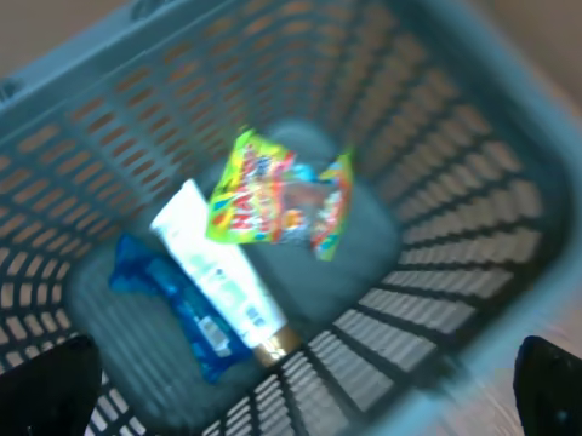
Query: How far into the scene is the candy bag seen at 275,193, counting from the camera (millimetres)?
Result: Close to 436 mm.
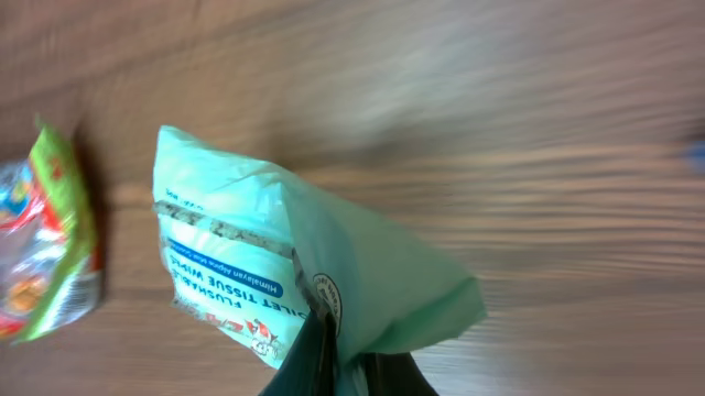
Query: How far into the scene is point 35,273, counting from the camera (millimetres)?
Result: Close to 219 mm.
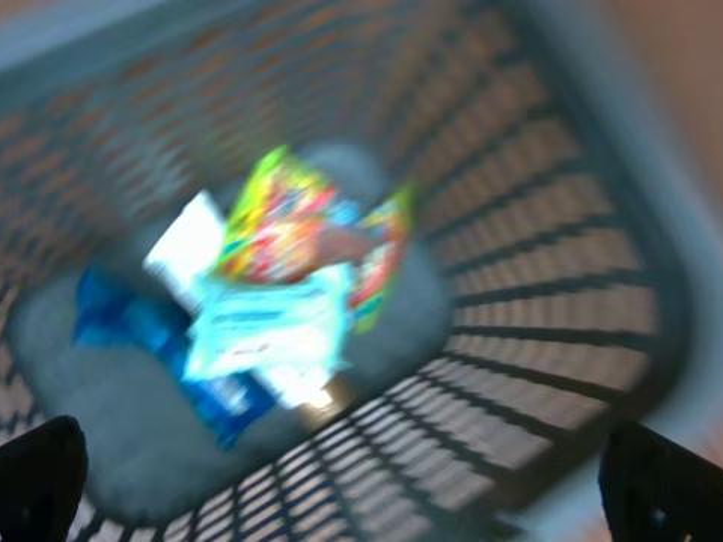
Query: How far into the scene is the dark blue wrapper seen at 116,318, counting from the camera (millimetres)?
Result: Close to 373 mm.
